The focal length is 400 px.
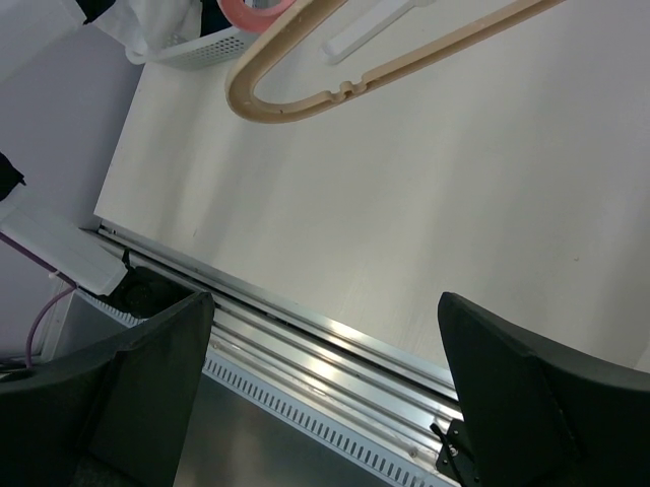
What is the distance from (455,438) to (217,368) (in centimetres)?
38.2

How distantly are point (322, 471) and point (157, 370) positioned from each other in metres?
0.550

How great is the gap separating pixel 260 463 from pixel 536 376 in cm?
62.9

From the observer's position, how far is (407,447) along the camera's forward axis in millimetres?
526

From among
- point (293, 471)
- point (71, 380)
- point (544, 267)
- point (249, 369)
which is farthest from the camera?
point (249, 369)

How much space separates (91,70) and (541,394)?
0.941 m

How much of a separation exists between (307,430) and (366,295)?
21.8 centimetres

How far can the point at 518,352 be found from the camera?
0.087 meters

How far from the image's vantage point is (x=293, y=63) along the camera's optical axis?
0.680m

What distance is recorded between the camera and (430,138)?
22.38 inches

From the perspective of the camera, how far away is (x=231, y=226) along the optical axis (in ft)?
2.252

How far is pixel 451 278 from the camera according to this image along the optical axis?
53.2 centimetres

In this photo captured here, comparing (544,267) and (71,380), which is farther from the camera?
(544,267)

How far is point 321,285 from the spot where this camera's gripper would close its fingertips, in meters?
0.458

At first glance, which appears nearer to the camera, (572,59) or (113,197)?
(572,59)

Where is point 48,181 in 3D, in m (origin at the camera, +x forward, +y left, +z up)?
(0.760, 0.543, 0.129)

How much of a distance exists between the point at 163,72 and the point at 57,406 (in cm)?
88.5

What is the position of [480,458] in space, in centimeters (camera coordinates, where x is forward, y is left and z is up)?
(10.9, -4.2, -5.8)

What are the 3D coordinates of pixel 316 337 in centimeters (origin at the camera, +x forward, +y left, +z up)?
(60.7, 1.9, -13.6)

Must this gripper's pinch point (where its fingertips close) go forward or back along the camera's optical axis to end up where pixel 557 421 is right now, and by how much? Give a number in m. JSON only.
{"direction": "back", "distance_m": 0.077}

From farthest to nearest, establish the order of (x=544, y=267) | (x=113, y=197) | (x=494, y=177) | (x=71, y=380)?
(x=113, y=197) → (x=494, y=177) → (x=544, y=267) → (x=71, y=380)

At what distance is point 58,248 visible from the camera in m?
0.501

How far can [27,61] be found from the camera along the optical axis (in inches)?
16.61

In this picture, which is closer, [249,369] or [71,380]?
[71,380]

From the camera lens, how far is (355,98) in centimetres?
62.2

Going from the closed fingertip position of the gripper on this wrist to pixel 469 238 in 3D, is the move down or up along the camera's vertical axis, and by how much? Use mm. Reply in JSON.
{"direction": "up", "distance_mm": 31}

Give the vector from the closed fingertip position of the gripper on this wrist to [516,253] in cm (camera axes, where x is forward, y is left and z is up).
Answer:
(35.6, -24.1, 1.3)
